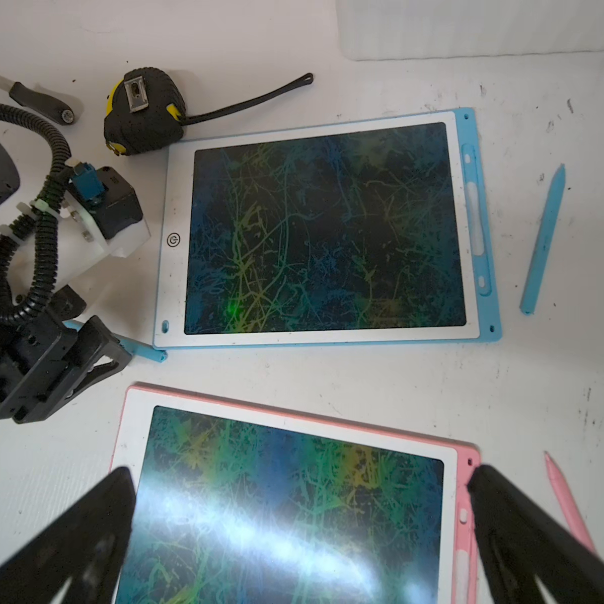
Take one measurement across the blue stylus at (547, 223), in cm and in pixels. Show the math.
Actual size ≈ 12.1 cm
Edges: (525, 314), (563, 164)
Size in the image = √((563 - 525)² + (314 - 164)²) = 155 px
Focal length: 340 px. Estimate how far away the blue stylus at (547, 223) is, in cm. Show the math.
Distance from the camera = focal length × actual size / size in the image = 340 × 12.1 / 155 = 26.5 cm
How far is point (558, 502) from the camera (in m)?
0.227
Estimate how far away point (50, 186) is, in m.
0.187
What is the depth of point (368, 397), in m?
0.262
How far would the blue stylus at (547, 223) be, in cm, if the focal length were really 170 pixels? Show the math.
Distance from the camera = focal length × actual size / size in the image = 170 × 12.1 / 155 = 13.3 cm
